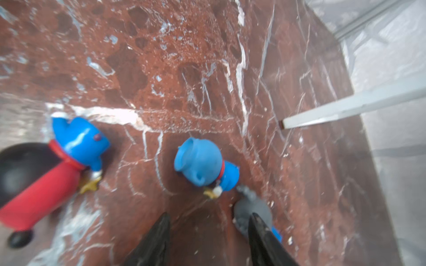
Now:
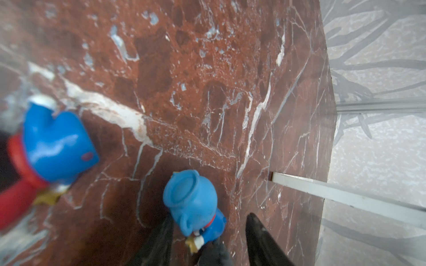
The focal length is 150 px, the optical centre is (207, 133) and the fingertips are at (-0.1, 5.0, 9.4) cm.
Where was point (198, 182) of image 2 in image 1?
[195, 143]
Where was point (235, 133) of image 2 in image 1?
[224, 98]
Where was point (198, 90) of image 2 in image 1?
[173, 76]
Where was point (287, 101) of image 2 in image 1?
[268, 51]
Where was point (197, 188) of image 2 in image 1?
[195, 147]
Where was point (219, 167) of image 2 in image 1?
[221, 130]
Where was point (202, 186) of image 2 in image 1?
[200, 144]
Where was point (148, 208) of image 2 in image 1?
[169, 179]
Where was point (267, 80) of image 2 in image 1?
[236, 42]
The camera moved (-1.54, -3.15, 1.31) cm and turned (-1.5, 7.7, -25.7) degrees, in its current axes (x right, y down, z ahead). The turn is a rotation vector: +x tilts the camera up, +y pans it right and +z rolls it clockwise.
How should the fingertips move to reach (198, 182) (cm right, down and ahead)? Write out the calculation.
Match in image 1: (195, 143)
Lens distortion: small
Corrected for the turn = (195, 143) rotated by (1.5, -7.7, 25.7) degrees = (173, 129)
Parallax in y = 129 - 182 = -53 px
Pixels from centre = 129 - 133 = -4 px
Depth = (focal length * move down - pixels from centre * move ahead) / parallax = (150 * (-3.15) - (-4) * 1.31) / (-53) = (-472.5 - (-5.24)) / (-53) = -467.26 / (-53) = 8.8 cm
Right of the camera ~ -0.5 cm
Down from the camera ~ 2.7 cm
Offset = (right, down, depth) - fingertips = (-0.5, 2.7, 8.8) - (-0.1, 5.0, 9.4) = (-0.4, -2.3, -0.6) cm
Between the fingers? no
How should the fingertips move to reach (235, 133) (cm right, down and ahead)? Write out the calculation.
Match in image 1: (224, 98)
Lens distortion: small
Corrected for the turn = (224, 98) rotated by (1.5, -7.7, 25.7) degrees = (219, 101)
Parallax in y = 101 - 133 = -32 px
Pixels from centre = 101 - 133 = -32 px
Depth = (focal length * move down - pixels from centre * move ahead) / parallax = (150 * (-3.15) - (-32) * 1.31) / (-32) = (-472.5 - (-41.92)) / (-32) = -430.58 / (-32) = 13.5 cm
Right of the camera = (x - centre x) * depth / focal length = (235 - 207) * 13.5 / 150 = 2.5 cm
Down from the camera = (y - centre y) * depth / focal length = (133 - 133) * 13.5 / 150 = 0.0 cm
Offset = (right, down, depth) - fingertips = (2.5, 0.0, 13.5) - (-0.1, 5.0, 9.4) = (2.6, -5.0, 4.1) cm
Between the fingers? no
